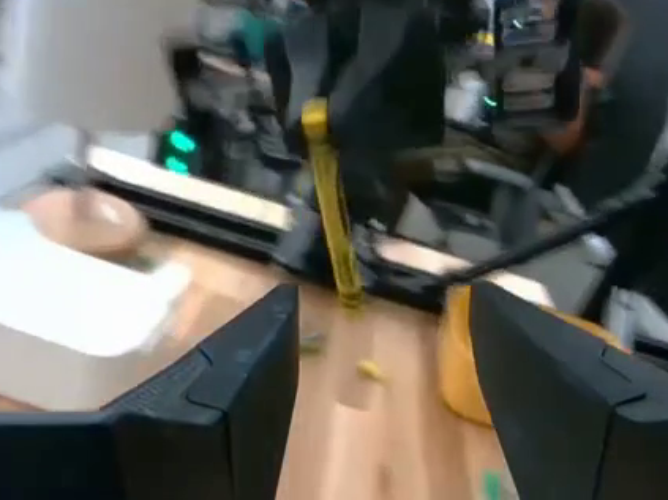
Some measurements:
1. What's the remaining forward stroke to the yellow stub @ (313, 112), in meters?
0.074 m
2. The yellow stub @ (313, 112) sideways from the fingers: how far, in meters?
left by 0.020 m
